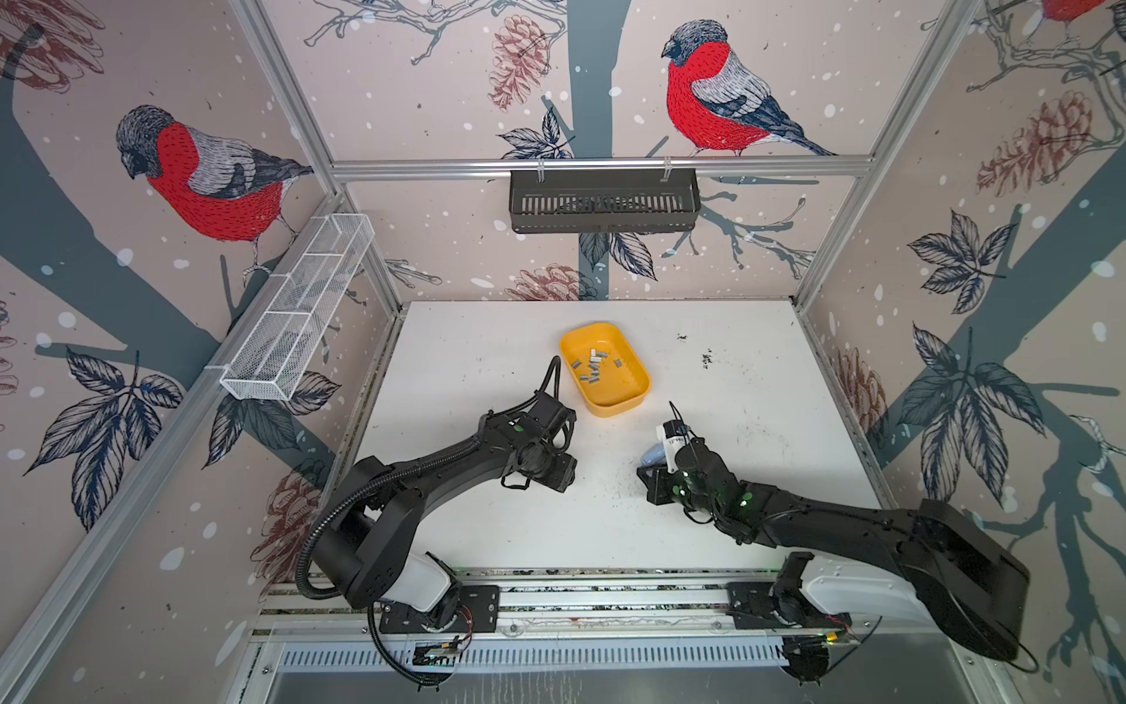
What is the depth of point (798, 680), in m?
0.681
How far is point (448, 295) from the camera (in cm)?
125.3
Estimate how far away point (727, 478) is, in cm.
66.2
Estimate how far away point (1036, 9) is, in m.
0.604
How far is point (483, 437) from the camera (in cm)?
60.0
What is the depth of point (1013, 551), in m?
0.657
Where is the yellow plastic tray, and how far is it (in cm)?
(607, 376), 107.6 cm
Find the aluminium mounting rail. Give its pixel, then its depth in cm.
(606, 606), 76.4 cm
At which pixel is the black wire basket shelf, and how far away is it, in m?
(557, 204), 1.080 m
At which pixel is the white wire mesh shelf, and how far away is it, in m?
(267, 361), 0.716 m
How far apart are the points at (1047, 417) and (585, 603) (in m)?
0.757
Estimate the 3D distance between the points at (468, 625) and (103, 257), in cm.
74.2
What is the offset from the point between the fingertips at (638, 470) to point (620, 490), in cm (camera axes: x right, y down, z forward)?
-3.3, 5.2, 3.3
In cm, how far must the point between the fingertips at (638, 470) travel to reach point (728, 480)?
22.8
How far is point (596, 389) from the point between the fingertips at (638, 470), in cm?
24.3
